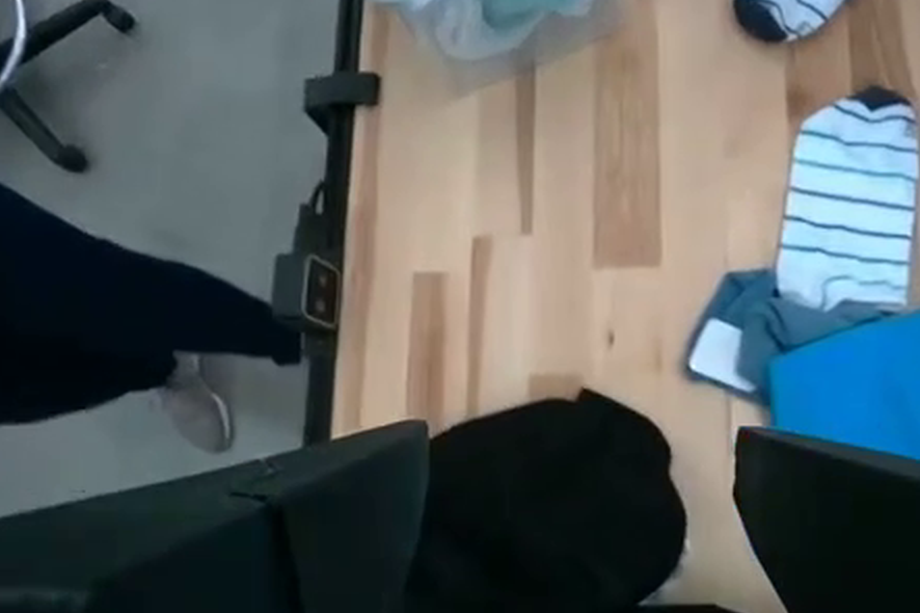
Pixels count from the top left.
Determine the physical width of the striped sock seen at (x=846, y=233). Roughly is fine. 79 mm
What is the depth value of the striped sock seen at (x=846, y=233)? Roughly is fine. 439 mm
